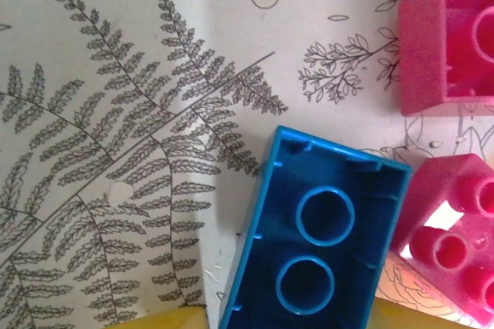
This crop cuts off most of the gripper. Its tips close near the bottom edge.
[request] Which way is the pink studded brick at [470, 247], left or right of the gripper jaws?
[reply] That's right.
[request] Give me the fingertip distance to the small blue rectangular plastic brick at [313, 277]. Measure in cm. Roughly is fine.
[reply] approx 2 cm
